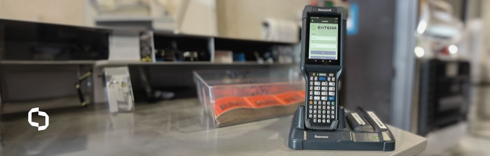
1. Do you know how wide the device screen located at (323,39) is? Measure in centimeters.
5.4 centimeters wide.
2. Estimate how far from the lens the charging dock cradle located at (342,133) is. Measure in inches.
Roughly 17.9 inches.
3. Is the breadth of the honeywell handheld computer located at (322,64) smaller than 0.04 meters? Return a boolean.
False
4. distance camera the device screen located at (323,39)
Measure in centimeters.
Depth: 47.9 centimeters.
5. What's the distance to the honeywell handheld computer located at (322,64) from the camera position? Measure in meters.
Roughly 0.477 meters.
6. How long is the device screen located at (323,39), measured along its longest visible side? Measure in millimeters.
It's 86 millimeters long.
